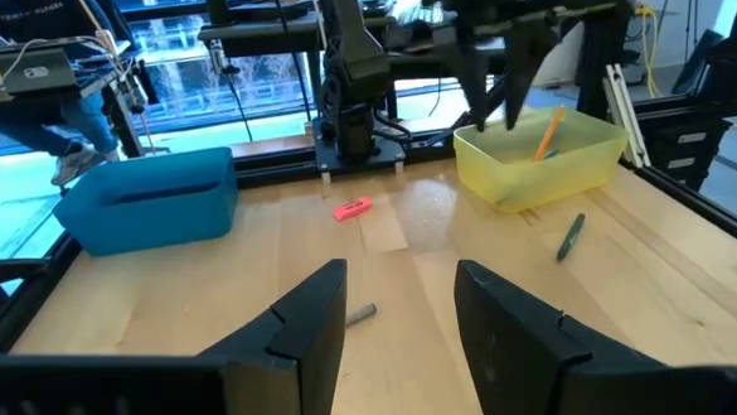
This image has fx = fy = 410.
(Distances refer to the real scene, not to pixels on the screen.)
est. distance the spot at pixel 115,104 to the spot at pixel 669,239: 210.2 cm
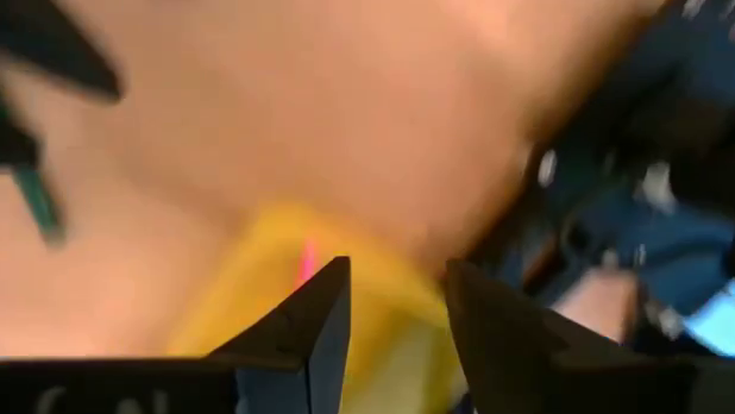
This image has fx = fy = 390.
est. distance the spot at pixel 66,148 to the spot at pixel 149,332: 10.8 cm
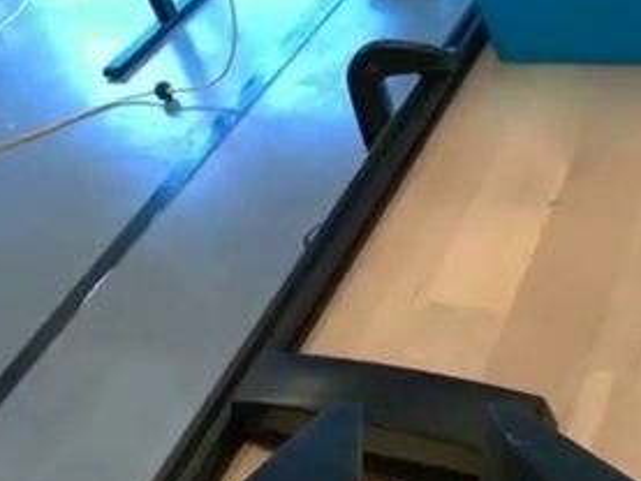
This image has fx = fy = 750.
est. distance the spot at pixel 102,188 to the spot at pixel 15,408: 78.8 cm
